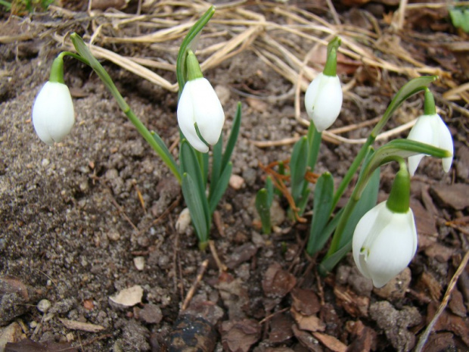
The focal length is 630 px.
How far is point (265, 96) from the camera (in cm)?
35.5
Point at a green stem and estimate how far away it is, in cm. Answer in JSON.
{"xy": [122, 101], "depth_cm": 25.1}
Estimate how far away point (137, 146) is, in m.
0.30
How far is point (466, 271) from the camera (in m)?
0.28
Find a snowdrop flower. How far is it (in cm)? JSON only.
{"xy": [386, 234], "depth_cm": 20.1}
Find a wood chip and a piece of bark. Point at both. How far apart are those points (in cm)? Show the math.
Wood chip: at (81, 325), depth ≈ 25.6 cm
Piece of bark: at (277, 281), depth ≈ 27.6 cm
Offset in the image plane ≈ 8.2 cm
Depth offset = 27.6 − 25.6 = 2.0 cm
Straight-line distance = √(offset in the image plane² + depth offset²) = √(8.2² + 2.0²) = 8.4 cm
